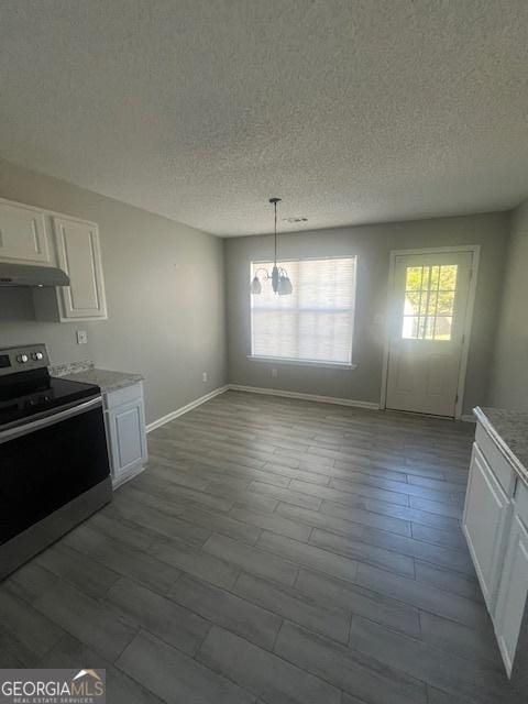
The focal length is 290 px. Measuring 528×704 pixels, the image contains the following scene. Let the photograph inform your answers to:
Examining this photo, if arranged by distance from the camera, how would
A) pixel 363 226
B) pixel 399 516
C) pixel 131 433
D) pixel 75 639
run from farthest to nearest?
pixel 363 226 → pixel 131 433 → pixel 399 516 → pixel 75 639

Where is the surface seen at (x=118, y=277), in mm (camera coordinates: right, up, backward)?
(-1524, 776, -3080)

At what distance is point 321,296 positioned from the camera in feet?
14.5

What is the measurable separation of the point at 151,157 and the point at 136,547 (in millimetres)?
2672

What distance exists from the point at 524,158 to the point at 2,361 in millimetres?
4032

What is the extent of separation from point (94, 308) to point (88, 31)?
186cm

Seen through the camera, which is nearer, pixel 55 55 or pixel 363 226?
pixel 55 55

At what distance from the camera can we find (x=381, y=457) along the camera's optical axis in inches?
117

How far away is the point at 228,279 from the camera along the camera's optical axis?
16.3 feet

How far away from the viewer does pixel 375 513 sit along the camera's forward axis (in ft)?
7.21

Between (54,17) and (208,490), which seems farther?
(208,490)

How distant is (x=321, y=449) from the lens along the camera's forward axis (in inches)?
123

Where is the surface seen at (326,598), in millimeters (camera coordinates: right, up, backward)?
(333, -1321, -1576)

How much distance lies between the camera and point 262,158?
2.16 m

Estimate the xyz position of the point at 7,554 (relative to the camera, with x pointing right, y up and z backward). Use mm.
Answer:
(-1479, -1169, -1696)

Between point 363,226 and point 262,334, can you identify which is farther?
point 262,334

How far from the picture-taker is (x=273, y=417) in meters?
4.02

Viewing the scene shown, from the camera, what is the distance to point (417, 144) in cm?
195

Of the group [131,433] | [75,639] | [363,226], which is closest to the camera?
[75,639]

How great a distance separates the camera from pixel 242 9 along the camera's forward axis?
1.04 meters

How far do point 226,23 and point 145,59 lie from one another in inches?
15.9

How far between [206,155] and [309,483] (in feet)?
8.87

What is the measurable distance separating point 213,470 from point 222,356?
257 cm
